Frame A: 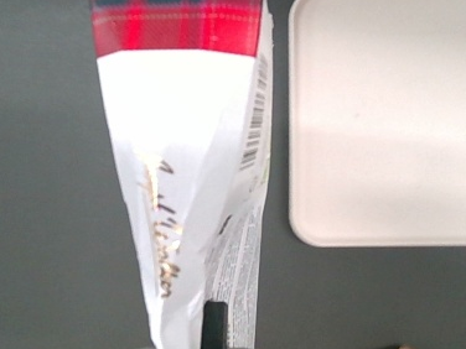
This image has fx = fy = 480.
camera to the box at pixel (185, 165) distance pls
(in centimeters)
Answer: It's 10.5 centimetres away.
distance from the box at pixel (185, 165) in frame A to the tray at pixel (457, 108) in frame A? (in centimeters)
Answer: I get 45.5 centimetres.
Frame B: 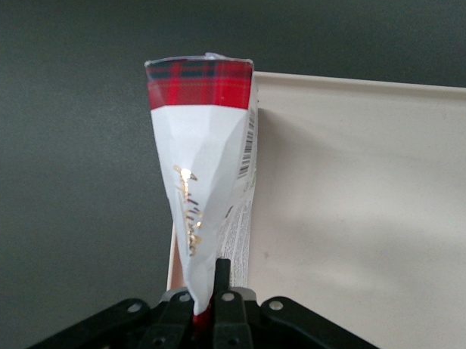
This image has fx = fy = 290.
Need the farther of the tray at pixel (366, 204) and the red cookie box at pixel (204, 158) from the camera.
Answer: the tray
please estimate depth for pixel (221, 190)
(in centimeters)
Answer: Close to 10.6 centimetres.
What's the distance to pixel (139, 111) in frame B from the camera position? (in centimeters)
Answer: Roughly 22.6 centimetres from the viewpoint.
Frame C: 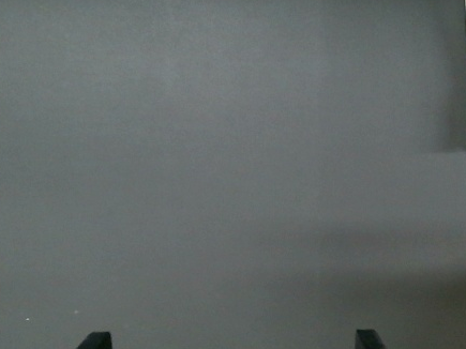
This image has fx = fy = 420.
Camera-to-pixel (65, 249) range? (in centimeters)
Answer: Around 64.7 centimetres.
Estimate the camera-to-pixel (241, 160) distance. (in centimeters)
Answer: Estimated at 60.2 centimetres.
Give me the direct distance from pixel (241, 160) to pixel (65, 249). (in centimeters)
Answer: About 30.4 centimetres, straight-line.
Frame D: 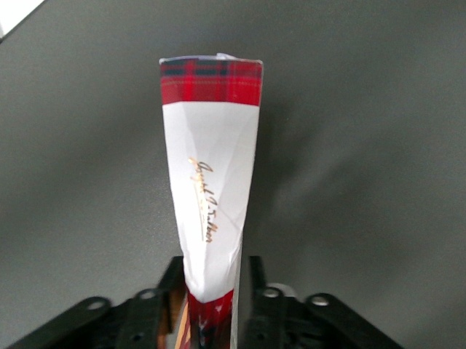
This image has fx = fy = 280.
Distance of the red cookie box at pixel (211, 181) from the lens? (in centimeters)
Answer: Roughly 10.1 centimetres from the viewpoint.
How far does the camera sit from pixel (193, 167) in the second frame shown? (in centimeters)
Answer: Estimated at 10.2 centimetres.
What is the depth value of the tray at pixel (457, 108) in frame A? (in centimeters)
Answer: The tray at pixel (457, 108) in frame A sits about 48.6 centimetres away.
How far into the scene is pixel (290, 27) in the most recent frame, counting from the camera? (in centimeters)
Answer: About 20.2 centimetres from the camera.
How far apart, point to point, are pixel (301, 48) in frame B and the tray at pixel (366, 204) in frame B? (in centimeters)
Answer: Approximately 12.4 centimetres.
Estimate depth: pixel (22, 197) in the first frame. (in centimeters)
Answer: About 52.3 centimetres from the camera.
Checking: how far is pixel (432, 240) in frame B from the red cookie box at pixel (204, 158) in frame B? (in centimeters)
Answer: I get 19.1 centimetres.
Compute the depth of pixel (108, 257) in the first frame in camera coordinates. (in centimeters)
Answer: 53.0 centimetres.
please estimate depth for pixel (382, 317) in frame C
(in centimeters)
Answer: It's roughly 60.7 centimetres from the lens.
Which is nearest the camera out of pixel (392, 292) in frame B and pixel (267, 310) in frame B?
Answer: It's pixel (267, 310) in frame B.
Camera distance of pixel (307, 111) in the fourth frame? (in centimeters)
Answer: That's 20.4 centimetres.
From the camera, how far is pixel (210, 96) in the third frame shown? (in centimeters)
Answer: Roughly 59.6 centimetres.
